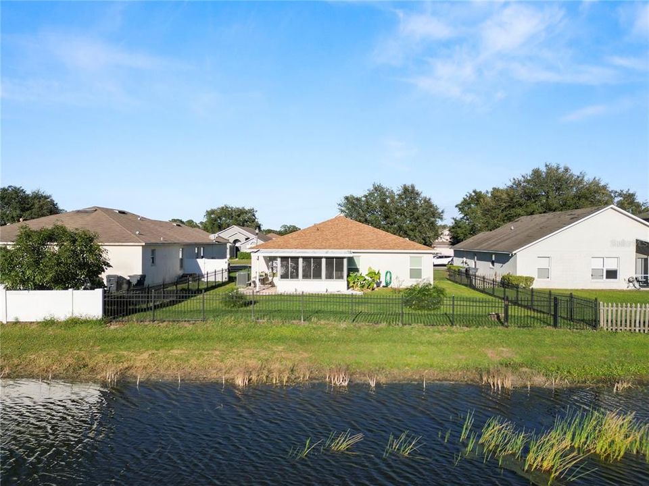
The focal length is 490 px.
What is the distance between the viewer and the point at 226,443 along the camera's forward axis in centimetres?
1071

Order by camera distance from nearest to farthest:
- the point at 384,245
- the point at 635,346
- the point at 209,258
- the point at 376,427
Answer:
the point at 376,427, the point at 635,346, the point at 384,245, the point at 209,258

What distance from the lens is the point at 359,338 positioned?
17875 mm

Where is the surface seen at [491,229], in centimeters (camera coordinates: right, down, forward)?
(2301, -191, 6775)

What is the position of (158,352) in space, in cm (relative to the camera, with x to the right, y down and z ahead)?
(-570, 375, 1692)

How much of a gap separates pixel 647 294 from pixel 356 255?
62.6 feet

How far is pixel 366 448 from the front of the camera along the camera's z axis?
1044 cm

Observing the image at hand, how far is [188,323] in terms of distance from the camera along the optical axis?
64.1ft

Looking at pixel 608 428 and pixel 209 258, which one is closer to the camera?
pixel 608 428

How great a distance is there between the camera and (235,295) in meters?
23.7

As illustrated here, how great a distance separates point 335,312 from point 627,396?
37.7 ft

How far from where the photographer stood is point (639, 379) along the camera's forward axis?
1519 cm

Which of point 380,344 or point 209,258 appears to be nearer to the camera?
point 380,344

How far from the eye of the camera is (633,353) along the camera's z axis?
16719 mm

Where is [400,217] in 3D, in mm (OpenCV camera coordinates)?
(10490, -3497, 67938)

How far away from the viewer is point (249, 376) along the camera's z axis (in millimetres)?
15227

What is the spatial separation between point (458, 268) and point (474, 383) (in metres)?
37.8

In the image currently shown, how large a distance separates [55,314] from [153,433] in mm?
10993

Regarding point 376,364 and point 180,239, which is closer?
point 376,364

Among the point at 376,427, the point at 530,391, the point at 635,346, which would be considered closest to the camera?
the point at 376,427

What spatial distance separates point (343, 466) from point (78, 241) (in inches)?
650

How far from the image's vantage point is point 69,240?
826 inches

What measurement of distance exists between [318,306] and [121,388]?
11.6 metres
